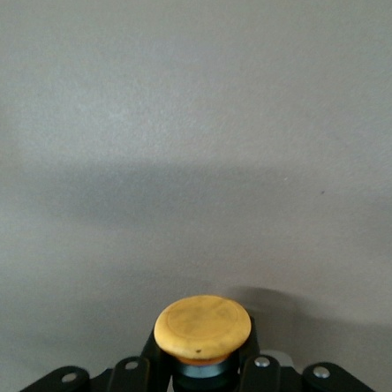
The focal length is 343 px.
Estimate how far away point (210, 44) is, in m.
0.17
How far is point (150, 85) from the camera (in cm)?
17.8
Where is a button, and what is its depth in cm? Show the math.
Position in the image: (204, 328)
Edge pixels: (153, 330), (250, 330)
Apparent size = 250 − 153 = 97 px
Real size ≈ 3.9 cm
Distance = focal length × real size / apparent size = 343 × 3.9 / 97 = 13.8 cm
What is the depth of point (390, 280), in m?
0.16
